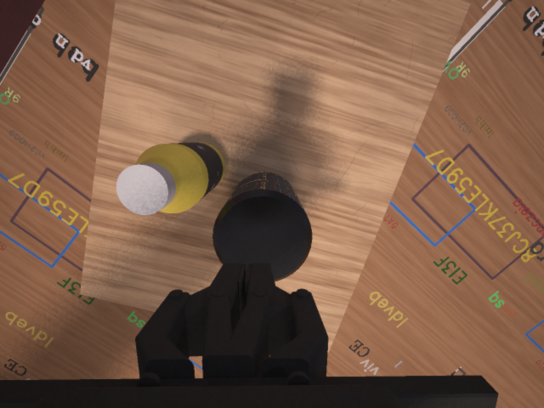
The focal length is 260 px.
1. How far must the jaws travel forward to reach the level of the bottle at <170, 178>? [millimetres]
44 mm
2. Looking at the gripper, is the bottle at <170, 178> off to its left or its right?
left
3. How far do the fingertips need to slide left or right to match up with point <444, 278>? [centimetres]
23.0 cm right
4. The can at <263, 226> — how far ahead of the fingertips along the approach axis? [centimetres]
6.3 cm
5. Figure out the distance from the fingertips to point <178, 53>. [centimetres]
24.3 cm
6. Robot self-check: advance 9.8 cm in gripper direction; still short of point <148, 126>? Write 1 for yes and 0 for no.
1
